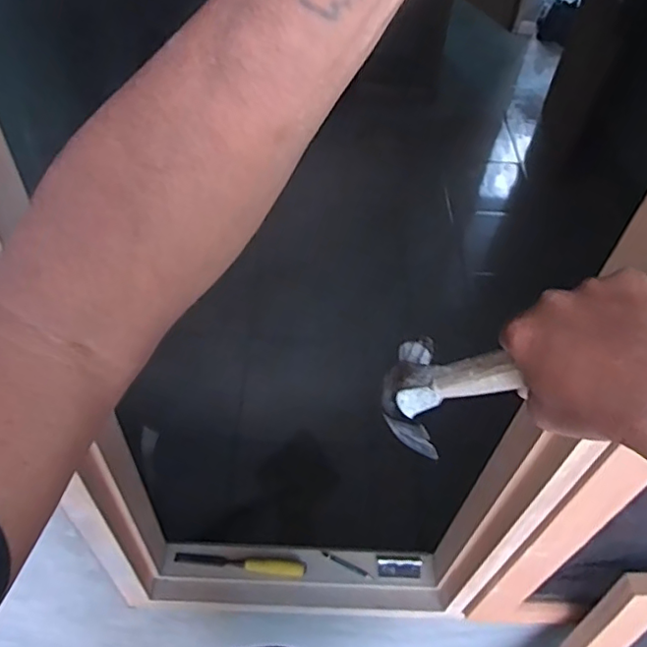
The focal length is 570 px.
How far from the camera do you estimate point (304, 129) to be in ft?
0.85

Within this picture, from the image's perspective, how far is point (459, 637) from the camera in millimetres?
1126

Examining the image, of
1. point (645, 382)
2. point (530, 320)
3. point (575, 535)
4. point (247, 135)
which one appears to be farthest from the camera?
point (575, 535)

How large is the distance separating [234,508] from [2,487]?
1.93 meters

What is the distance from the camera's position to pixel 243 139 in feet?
0.80

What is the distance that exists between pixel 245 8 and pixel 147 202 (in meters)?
0.09

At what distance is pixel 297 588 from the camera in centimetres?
100.6

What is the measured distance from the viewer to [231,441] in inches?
85.28

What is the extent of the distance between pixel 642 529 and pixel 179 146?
85.5 cm

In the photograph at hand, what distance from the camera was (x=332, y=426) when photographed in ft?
6.91

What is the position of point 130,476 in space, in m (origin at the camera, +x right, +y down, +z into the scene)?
(-0.269, 0.213, 0.798)

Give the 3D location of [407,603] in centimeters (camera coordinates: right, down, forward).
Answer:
(15.1, 50.2, 102.8)

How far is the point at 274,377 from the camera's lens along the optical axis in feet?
7.34

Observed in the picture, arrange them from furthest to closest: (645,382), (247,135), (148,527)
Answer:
(148,527) > (645,382) > (247,135)

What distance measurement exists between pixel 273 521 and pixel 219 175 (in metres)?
1.93

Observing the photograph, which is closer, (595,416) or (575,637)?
(595,416)

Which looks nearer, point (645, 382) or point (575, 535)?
point (645, 382)

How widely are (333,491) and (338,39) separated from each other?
194.0cm

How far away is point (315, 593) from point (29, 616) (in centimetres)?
51.5

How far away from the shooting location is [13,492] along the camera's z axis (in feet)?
0.77

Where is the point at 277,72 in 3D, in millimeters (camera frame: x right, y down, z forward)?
(-18, -101, 229)

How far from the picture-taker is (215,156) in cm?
24.4

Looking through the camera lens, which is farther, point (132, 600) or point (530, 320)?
point (132, 600)
